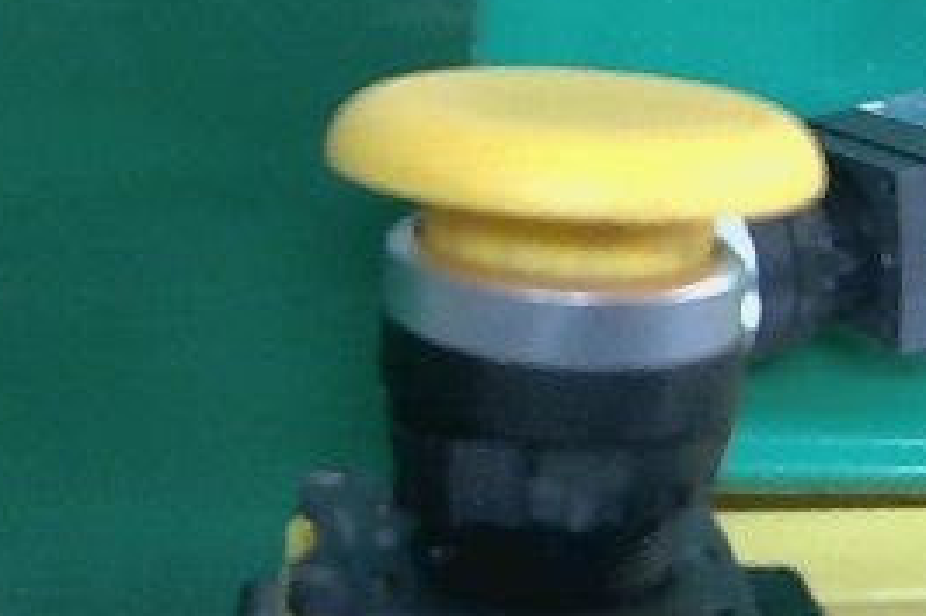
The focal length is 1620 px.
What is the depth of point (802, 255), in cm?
21.8
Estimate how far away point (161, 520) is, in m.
0.171
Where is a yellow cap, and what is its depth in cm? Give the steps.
Location: (551, 175)
Opposite edges: (349, 177), (823, 177)
Span in pixels = 823 - 349 = 474 px
Actual span ≈ 3.9 cm
Depth = focal length · actual span / span in pixels = 1620 · 3.9 / 474 = 13.3 cm
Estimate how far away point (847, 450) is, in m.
0.236
